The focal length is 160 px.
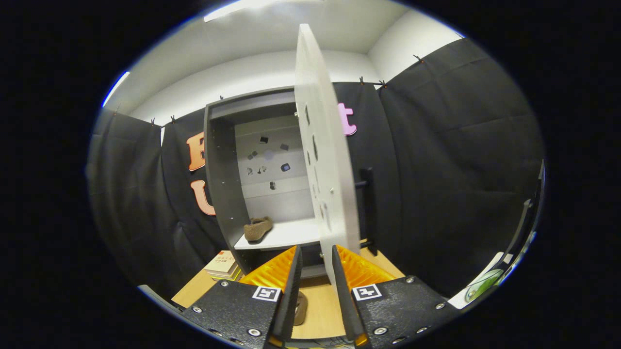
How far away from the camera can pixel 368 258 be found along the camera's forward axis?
688 millimetres

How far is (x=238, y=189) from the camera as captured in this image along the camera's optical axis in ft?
2.28

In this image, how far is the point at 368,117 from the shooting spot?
1070 millimetres

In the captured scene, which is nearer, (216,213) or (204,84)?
(216,213)

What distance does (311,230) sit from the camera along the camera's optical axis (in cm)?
60.6

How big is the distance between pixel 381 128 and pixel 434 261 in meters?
1.30

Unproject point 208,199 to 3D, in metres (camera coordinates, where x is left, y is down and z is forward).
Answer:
(0.739, 0.148, 0.923)

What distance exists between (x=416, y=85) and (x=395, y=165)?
0.75 m

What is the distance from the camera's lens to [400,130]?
3.385 feet

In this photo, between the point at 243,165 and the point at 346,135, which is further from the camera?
the point at 346,135

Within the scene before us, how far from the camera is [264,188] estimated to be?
76.2cm

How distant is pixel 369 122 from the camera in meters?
1.07

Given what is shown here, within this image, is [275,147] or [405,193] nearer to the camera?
[275,147]

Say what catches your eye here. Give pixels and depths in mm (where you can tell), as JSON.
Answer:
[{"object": "dark bar handle", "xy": [367, 208]}, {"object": "cabinet door", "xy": [322, 160]}, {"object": "brown shoe", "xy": [301, 307]}, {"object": "shoe cabinet", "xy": [220, 184], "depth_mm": 531}, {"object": "wooden tabletop", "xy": [319, 310]}]

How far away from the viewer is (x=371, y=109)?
3.496ft

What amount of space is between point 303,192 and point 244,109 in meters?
0.52

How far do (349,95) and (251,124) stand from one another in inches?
32.16

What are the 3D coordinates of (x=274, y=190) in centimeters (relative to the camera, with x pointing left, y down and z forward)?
(20.2, 5.6, 76.9)
